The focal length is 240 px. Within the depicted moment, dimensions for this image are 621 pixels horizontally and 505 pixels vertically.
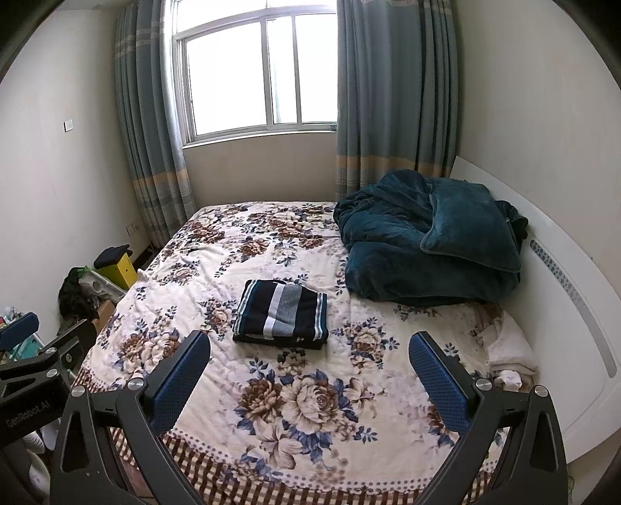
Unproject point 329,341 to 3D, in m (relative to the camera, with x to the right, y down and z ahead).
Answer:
(0.074, 0.271, 0.792)

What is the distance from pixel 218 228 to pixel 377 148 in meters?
1.197

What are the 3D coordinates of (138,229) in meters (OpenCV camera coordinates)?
(-1.755, -0.346, 1.983)

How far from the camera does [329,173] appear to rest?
1.711 metres

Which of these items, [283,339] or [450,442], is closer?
[450,442]

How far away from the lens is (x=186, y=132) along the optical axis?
5.460 feet

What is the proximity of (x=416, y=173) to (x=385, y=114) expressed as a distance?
611mm

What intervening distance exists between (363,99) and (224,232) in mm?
1240

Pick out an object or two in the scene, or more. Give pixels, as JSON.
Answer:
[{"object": "white headboard", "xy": [575, 311]}]

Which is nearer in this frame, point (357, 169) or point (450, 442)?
point (450, 442)

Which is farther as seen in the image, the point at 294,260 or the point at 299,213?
the point at 299,213

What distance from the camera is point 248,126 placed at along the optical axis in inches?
66.54

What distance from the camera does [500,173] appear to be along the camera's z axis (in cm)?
88.1

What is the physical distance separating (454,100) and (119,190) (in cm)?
285.6

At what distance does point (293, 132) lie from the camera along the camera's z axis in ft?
5.154

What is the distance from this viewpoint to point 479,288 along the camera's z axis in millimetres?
731

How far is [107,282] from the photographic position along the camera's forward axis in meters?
1.285

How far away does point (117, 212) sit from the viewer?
166.3cm
